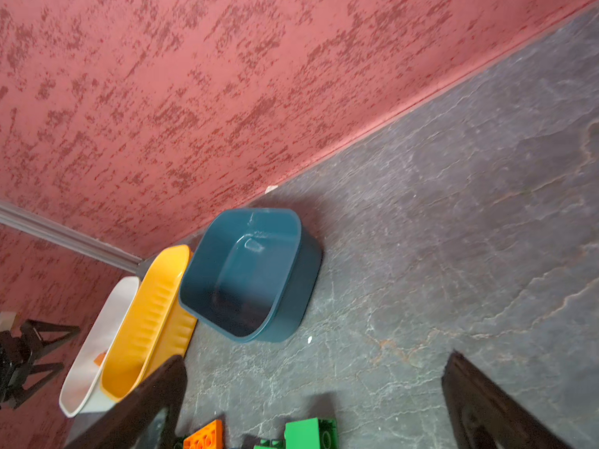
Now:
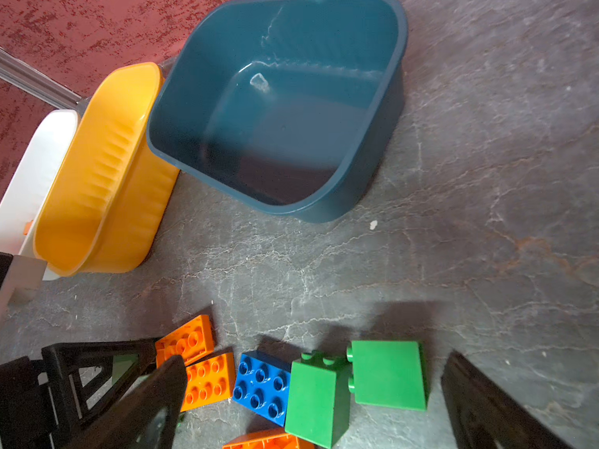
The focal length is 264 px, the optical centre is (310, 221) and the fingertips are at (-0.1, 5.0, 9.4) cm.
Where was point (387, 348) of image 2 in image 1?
[302, 425]
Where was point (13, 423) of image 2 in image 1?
out of view
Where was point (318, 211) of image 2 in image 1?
[273, 335]
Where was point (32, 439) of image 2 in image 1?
out of view
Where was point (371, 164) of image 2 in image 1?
[302, 299]
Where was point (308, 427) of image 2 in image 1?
out of view
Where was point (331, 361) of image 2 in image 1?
[277, 441]
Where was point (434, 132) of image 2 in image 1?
[339, 274]
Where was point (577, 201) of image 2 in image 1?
[406, 313]
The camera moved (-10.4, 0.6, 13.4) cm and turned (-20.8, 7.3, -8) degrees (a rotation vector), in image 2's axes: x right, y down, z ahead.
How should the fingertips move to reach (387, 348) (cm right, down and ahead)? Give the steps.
In image 1: (302, 425)
Lens distortion: small
Without the rotation = (302, 425) rotated by (20.8, -7.3, 8) degrees = (254, 299)
Parallax in x = 254 - 387 = -133 px
Pixels from centre = 254 - 310 = -56 px
Depth = (focal length · move right - pixels from centre · move ahead) / parallax = (264 · (-10.4) - (-56) · 13.4) / (-133) = (-2745.6 - (-750.4)) / (-133) = -1995.2 / (-133) = 15.0 cm
Right of the camera ≈ 4.4 cm
Down from the camera ≈ 6.8 cm
From the fingertips = (right, down, depth) - fingertips = (4.4, 6.8, 15.0) - (-0.1, 5.0, 9.4) = (4.5, 1.8, 5.6) cm
Between the fingers? no
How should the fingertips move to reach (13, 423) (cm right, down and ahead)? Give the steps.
In image 1: out of view, so can't triangulate
Depth by eye ≈ 15.2 cm
Right of the camera ≈ -17.2 cm
Down from the camera ≈ 11.0 cm
From the fingertips = (right, down, depth) - fingertips = (-17.2, 11.0, 15.2) - (-0.1, 5.0, 9.4) = (-17.1, 6.0, 5.8) cm
Between the fingers? no
